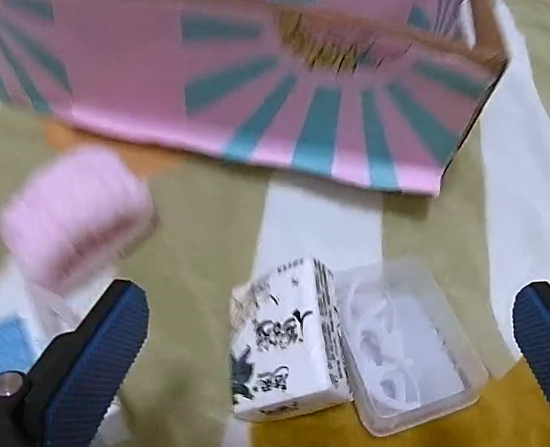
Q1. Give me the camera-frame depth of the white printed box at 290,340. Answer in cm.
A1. 17.4 cm.

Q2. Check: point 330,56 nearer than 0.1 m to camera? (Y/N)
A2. N.

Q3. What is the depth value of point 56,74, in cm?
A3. About 23.7 cm from the camera.

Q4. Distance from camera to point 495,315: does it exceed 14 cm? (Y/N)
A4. Y.

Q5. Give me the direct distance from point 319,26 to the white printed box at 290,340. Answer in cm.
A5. About 13.1 cm.

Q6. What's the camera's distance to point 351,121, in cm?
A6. Approximately 22.5 cm.

